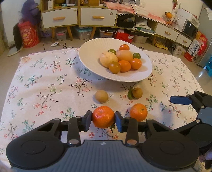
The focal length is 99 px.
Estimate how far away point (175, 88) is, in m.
0.269
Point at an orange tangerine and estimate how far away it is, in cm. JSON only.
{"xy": [103, 116], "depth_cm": 13.8}
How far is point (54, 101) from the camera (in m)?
0.196
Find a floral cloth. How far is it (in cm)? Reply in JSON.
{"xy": [39, 82], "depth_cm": 21.4}
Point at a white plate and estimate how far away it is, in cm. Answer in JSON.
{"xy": [90, 52], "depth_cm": 27.0}
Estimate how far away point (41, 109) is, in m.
0.179
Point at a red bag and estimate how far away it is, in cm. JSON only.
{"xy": [28, 35], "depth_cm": 75.2}
